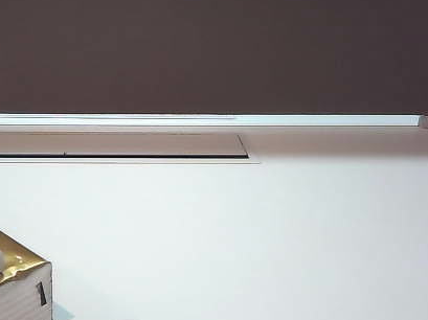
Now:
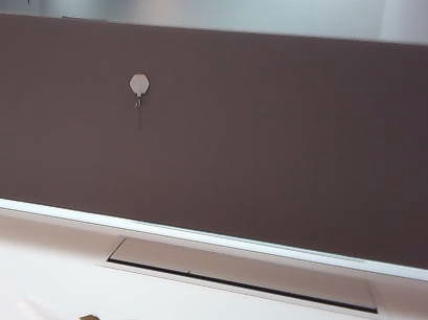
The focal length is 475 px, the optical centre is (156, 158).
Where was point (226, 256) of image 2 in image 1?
[102, 134]
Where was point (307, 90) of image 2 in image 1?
out of view
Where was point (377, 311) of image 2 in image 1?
[248, 156]
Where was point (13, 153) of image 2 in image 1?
out of view
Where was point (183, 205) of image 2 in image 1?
[50, 88]
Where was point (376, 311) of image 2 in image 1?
[247, 156]
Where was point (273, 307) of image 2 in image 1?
[151, 170]
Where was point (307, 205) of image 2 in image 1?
[175, 69]
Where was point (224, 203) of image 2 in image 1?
[92, 79]
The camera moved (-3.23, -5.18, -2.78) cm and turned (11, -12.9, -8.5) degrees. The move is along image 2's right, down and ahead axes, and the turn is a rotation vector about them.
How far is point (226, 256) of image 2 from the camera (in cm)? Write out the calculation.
Match in image 1: (102, 134)
Lens distortion: small
Without the rotation = (102, 134) rotated by (-11, 12.9, 8.5) degrees = (207, 226)
Shift in y = 226 − 256 = -30 px
Pixels from centre = 226 − 158 = 68 px
Depth = (focal length × move down − pixels from centre × move ahead) / shift = (475 × (-5.18) − 68 × (-2.78)) / (-30) = (-2460.5 − (-189.04)) / (-30) = -2271.46 / (-30) = 75.7 cm
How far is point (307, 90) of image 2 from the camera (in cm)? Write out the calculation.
Match in image 1: out of view, so can't triangulate
Estimated depth ≈ 69.0 cm
